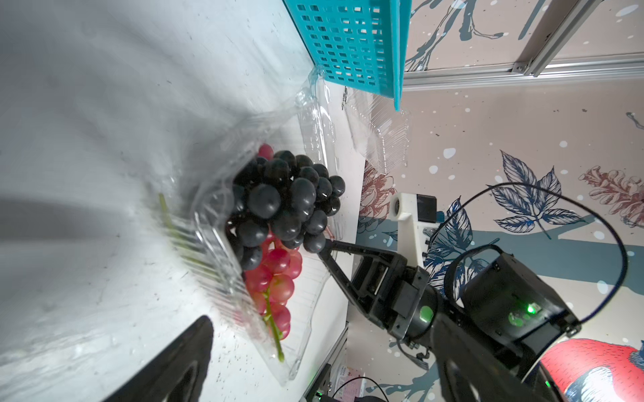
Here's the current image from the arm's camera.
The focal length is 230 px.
Need the left-right offset of the teal perforated basket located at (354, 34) wrt the fingertips.
It's 3.1cm right.

In the gripper's camera frame: up or down to point at the teal perforated basket?
The gripper should go up.

How far does the TCP still need to travel forward to reach the level of the teal perforated basket?
18.6cm or so.

